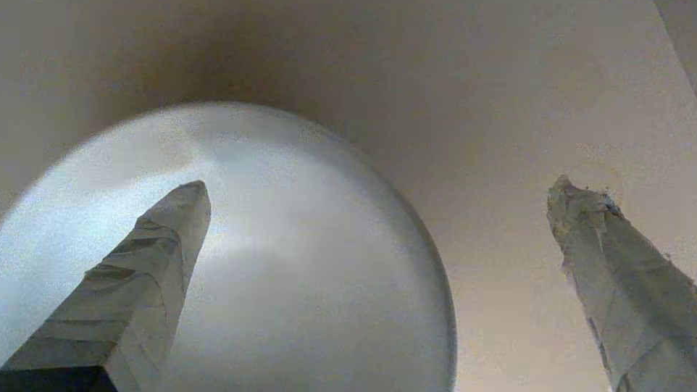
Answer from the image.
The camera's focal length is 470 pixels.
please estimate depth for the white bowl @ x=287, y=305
I'd say 16.8 centimeters.

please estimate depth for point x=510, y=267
I'd say 18.1 centimeters.

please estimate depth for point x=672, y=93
I'd say 19.1 centimeters.

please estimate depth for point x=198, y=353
I'd say 16.6 centimeters.

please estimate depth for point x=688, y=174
I'd say 18.5 centimeters.

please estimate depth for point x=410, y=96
I'd say 19.4 centimeters.

